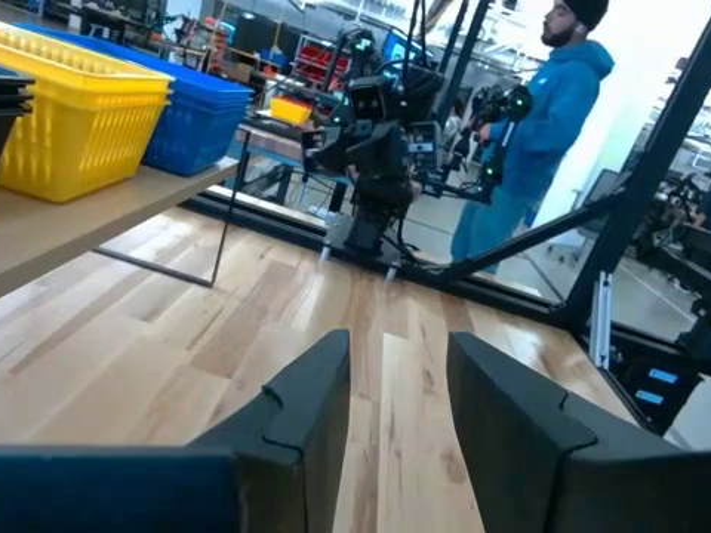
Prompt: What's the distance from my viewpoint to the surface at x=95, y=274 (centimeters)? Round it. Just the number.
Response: 50

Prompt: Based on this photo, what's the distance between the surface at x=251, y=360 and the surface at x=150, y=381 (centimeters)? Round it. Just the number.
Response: 9

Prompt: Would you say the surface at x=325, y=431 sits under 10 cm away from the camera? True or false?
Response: True.

